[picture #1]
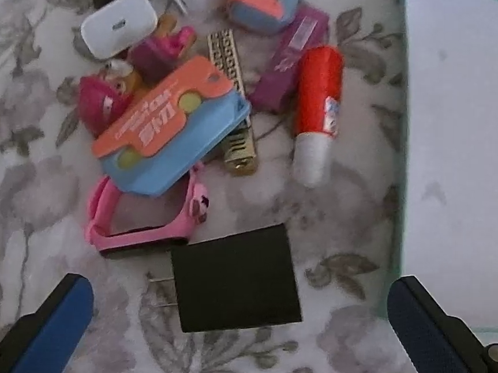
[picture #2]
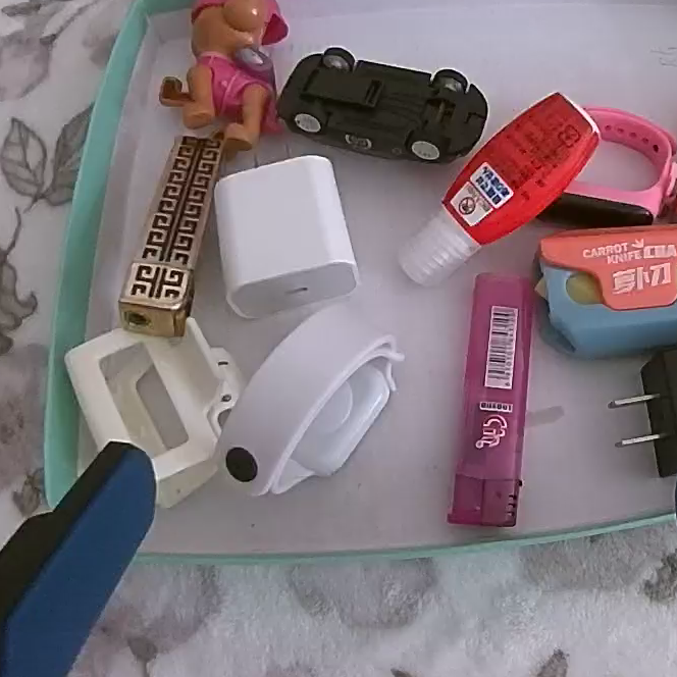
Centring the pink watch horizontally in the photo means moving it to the left.
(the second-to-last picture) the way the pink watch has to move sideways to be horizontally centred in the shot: right.
